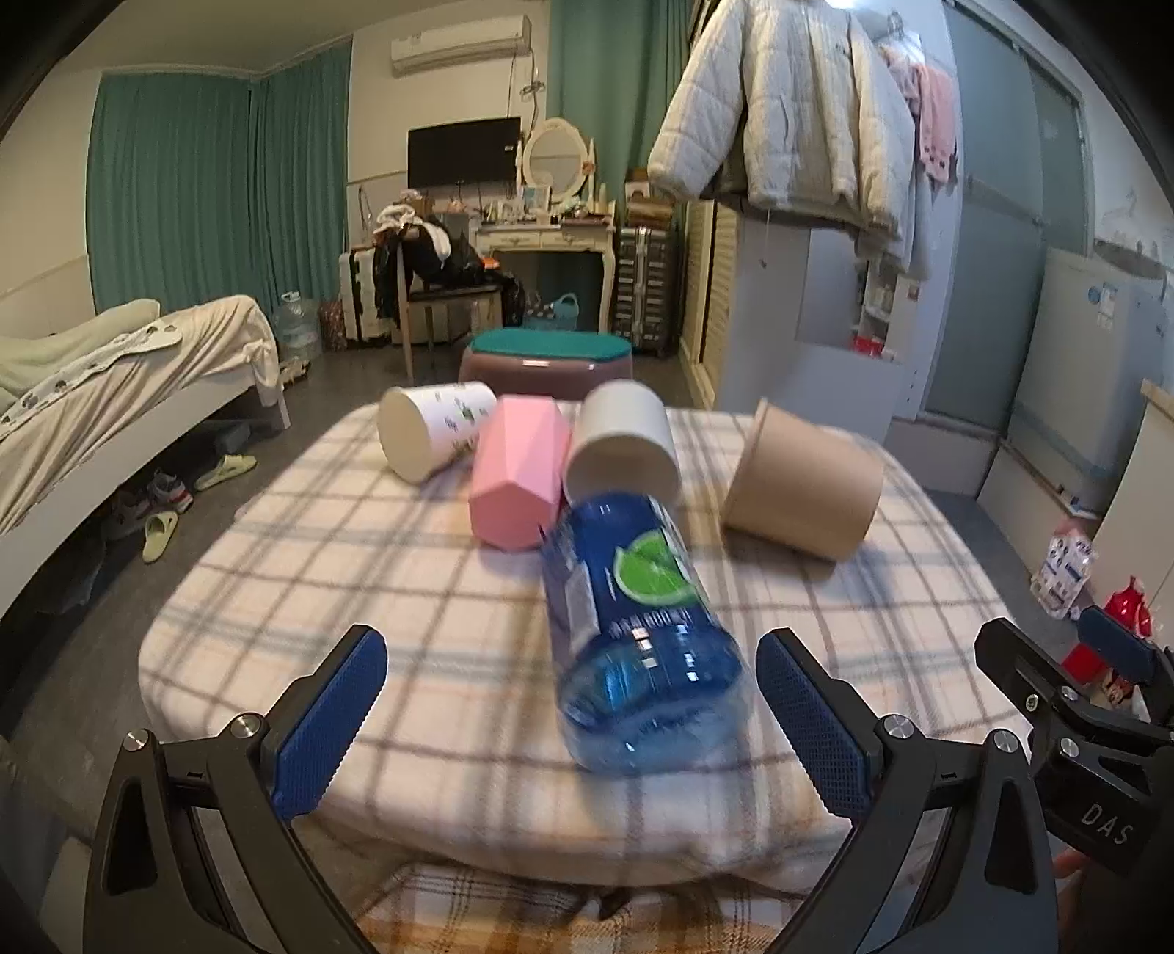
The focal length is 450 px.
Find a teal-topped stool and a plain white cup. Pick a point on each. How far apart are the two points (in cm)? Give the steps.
Teal-topped stool: at (547, 360), depth ~ 75.9 cm
Plain white cup: at (624, 452), depth ~ 25.9 cm
Gap across the image ~ 22.9 cm
Depth gap = 75.9 - 25.9 = 50.0 cm
Distance = sqrt(gap across the image**2 + depth gap**2) = sqrt(22.9**2 + 50.0**2) = 55.0 cm
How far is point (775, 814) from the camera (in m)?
0.134
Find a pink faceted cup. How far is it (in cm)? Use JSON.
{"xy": [517, 481], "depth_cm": 24.2}
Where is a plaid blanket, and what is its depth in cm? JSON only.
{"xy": [366, 587], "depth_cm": 24.0}
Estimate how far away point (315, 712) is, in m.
0.070
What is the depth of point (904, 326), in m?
1.070
